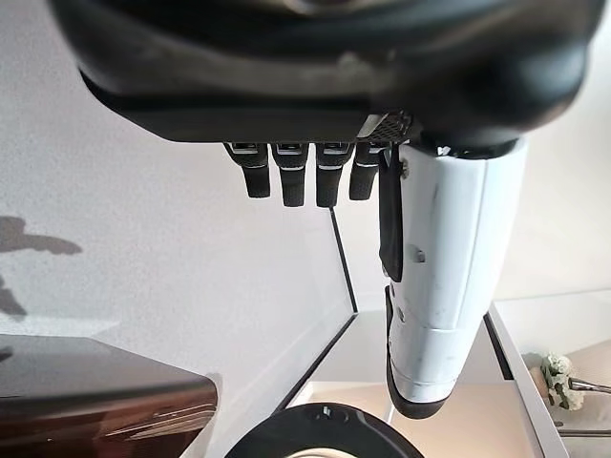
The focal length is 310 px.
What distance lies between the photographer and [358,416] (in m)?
0.439

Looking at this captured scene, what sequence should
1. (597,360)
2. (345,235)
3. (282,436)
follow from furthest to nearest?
1. (345,235)
2. (597,360)
3. (282,436)

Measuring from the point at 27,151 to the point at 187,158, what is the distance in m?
0.329

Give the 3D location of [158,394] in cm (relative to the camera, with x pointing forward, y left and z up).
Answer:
(32.0, 16.2, -17.6)

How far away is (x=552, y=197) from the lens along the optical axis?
3.715 feet

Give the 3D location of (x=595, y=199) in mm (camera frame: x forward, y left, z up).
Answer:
(1093, -995, 89)

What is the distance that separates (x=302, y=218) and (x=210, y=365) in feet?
2.211

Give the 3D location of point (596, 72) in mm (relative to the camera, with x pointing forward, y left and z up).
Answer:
(1027, -943, 509)

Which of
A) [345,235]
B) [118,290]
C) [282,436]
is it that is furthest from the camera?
[345,235]

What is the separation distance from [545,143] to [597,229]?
0.358 m

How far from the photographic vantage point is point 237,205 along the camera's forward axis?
0.950m

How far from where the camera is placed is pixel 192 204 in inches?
31.64

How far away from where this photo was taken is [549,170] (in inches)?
44.15

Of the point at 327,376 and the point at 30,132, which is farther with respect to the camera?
the point at 327,376

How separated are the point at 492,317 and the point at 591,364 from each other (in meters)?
0.354

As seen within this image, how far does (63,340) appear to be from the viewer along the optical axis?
1.757 ft

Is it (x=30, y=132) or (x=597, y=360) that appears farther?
(x=597, y=360)

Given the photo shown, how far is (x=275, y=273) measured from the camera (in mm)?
1061

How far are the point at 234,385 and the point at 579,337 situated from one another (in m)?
1.112

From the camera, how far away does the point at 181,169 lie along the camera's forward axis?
2.606 feet

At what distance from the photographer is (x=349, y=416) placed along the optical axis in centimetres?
44.2

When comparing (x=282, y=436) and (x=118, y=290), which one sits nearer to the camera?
(x=282, y=436)

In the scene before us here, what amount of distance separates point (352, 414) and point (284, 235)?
2.488 ft
